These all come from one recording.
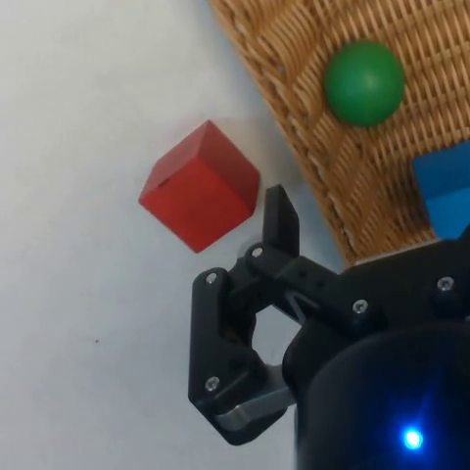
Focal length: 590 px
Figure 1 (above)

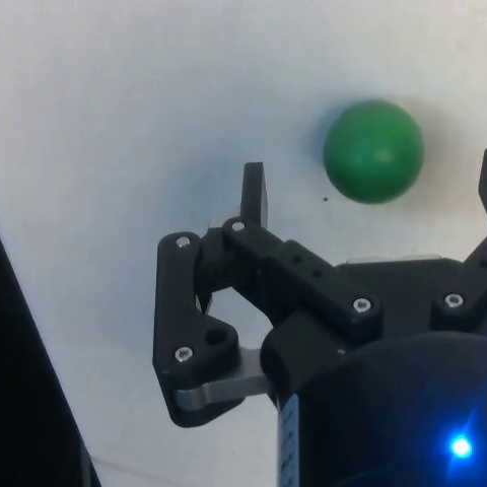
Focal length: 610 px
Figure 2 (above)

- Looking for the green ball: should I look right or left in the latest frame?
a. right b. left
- a.
